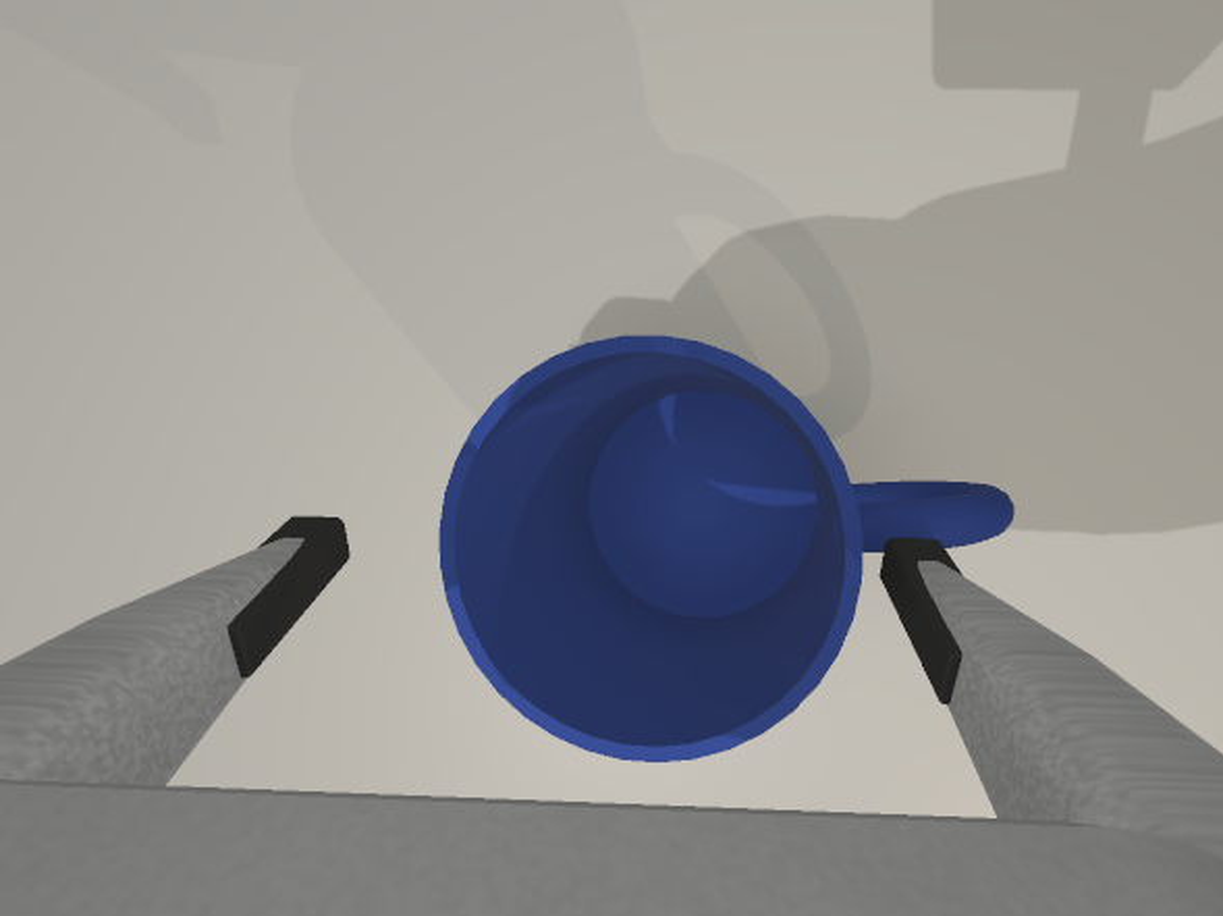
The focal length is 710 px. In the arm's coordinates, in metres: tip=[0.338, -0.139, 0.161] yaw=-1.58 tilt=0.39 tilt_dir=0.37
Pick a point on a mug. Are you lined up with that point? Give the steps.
Mug: pixel (667, 547)
Spot straight below the gripper: (681, 504)
Error right in the picture ≈ -0.004 m
Error up in the picture ≈ -0.014 m
Picture right, in the arm's axes = (cos(yaw), sin(yaw)) = (cos(-1.58), sin(-1.58)) = (-0.009, -1.000)
Picture up, in the arm's axes = (-sin(yaw), cos(yaw)) = (1.000, -0.009)
Move = error right × picture right + error up × picture up = -0.004 × (-0.009, -1.000) + (-0.014) × (1.000, -0.009) = (-0.014, 0.004) m
Target = tip + move = (0.338, -0.139) + (-0.014, 0.004) = (0.324, -0.135) m
Length of the move = √((-0.014)² + 0.004²) = 0.015 m
Lined up (within 0.02 m)? 0.015 < 0.02, so yes
